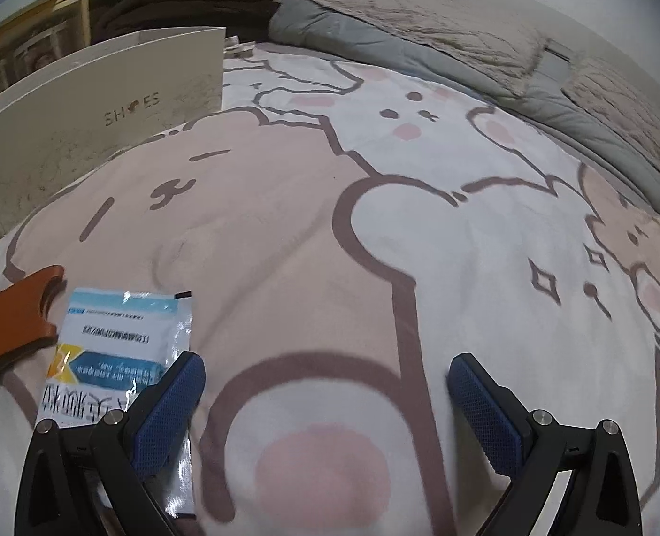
how far apart the surface at x=309, y=318 and the surface at x=127, y=302
Answer in mm. Answer in JSON.
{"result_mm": 88}
I'd like the distance from the camera to the surface at x=217, y=264. Answer in mm. Answer in JSON.
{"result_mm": 134}
Tell me the distance from the camera to the surface at x=194, y=143. Answer in mm. Answer in JSON.
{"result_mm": 223}
So how much further back is the surface at x=380, y=160 than the surface at x=309, y=318, then in mm? Answer in JSON.
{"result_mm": 102}
